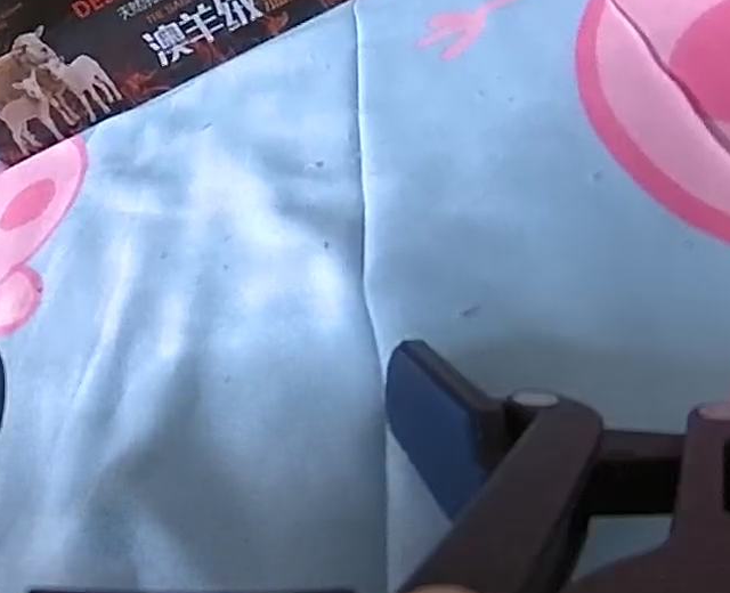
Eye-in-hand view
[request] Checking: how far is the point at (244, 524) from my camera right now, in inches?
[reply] 6.5 inches
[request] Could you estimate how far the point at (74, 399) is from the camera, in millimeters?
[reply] 217 millimeters
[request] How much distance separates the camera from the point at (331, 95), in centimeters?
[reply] 26.9 centimeters
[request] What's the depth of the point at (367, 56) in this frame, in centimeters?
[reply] 27.4 centimeters
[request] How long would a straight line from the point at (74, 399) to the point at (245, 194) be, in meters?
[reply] 0.079 meters
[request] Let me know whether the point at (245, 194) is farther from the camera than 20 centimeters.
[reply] yes
